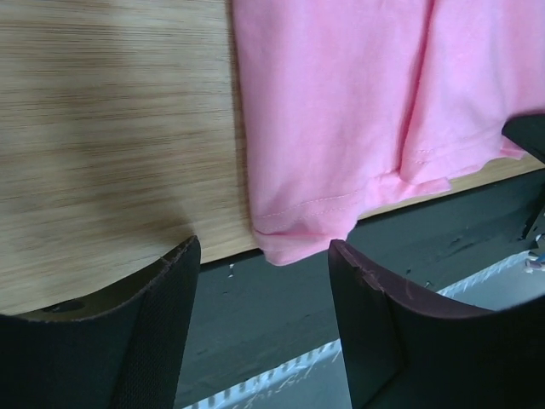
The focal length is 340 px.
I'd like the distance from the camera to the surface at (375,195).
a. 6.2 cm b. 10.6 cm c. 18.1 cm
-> c
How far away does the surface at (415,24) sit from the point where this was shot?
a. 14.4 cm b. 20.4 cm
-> a
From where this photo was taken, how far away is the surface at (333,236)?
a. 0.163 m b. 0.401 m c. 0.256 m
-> a
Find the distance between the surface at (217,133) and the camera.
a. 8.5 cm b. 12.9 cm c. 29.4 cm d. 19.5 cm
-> b
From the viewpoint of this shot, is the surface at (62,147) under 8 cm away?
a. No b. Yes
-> a
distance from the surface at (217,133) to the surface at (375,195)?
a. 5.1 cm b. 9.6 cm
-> b
